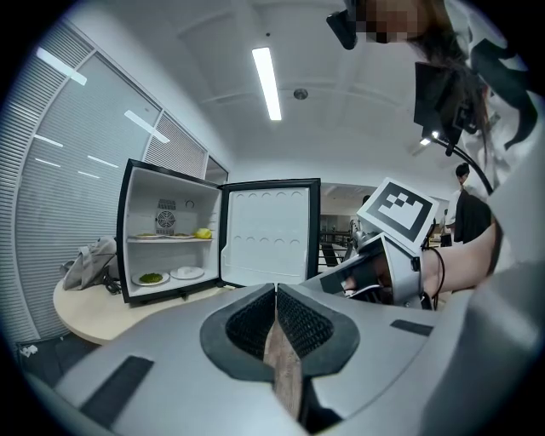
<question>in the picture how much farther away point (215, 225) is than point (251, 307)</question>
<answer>0.496 m</answer>
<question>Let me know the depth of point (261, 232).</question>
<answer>0.500 m</answer>
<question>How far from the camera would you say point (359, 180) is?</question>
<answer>2.654 m</answer>
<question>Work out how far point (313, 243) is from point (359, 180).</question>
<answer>3.089 m</answer>
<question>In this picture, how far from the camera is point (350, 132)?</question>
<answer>2.570 m</answer>
